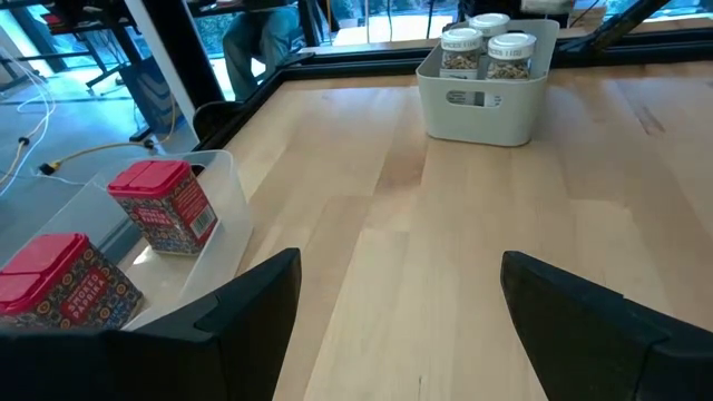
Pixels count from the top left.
Sliding the grey bin at x=469, y=123 straight sideways out of the frame, which way is the shorter trip, left or right?

right

Which way, right or left, should you tell someone standing in front of the camera and facing it to turn so the grey bin at x=469, y=123 is straight ahead?

left

To set a sponge in the same half of the image as the jar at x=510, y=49, should the robot put it in the left or right half?

right

If a wipe transition reveals the image starting from the right edge, is the gripper revealed after or before the jar?

after

Which side should I shove the red spice tin at x=65, y=290 from, right or left, so it slides out of the frame across the more distant side edge?

left

